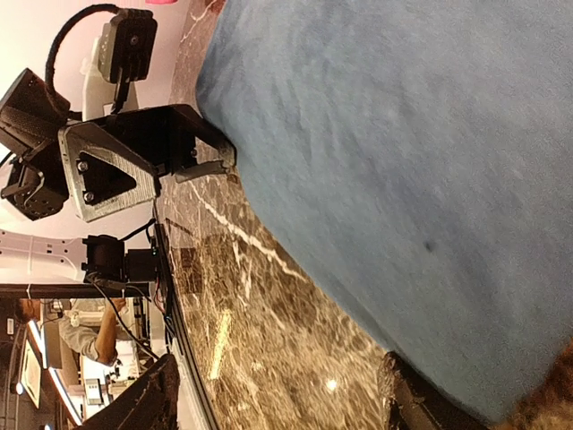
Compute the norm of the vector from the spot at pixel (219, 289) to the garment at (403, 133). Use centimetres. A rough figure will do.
21
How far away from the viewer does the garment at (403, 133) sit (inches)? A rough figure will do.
3
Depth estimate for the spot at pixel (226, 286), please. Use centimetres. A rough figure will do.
24
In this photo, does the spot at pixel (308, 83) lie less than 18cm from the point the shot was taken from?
Yes.
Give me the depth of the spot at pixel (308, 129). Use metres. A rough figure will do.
0.12
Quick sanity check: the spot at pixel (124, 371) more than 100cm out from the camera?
Yes.
